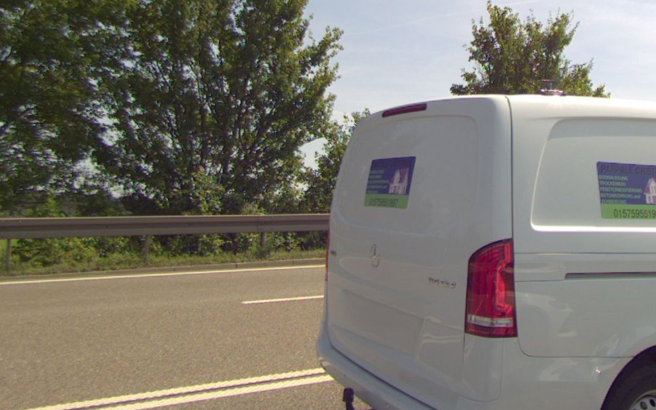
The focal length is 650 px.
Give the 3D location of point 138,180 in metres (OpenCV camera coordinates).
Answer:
(-0.57, -0.07, 2.10)

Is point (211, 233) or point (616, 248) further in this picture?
point (616, 248)

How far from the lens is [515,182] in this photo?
8.60ft

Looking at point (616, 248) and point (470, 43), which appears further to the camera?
point (470, 43)

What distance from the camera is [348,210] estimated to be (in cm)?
231

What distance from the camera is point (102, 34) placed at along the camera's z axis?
582 inches

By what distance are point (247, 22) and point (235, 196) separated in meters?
13.8

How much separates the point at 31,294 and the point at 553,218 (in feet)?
23.0

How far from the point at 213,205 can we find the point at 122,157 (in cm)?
30

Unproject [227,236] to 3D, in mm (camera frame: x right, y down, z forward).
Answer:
(-313, 95, 2162)

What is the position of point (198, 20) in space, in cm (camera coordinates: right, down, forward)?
(-288, -404, 1517)

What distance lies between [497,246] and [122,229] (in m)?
1.35

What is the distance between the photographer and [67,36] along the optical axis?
15304mm

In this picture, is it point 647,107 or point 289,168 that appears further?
point 647,107

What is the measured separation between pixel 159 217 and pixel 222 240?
20 centimetres

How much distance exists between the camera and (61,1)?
46.6 feet

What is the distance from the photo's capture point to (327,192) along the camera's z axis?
2286mm

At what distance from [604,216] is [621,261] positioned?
8.3 inches

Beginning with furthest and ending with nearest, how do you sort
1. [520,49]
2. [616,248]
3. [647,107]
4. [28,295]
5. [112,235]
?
1. [520,49]
2. [28,295]
3. [647,107]
4. [616,248]
5. [112,235]

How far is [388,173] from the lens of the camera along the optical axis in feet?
7.86

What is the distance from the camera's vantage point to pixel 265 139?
2267 mm

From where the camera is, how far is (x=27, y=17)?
1326cm

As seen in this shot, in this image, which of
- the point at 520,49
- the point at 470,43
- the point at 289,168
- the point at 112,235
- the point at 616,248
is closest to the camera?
the point at 112,235
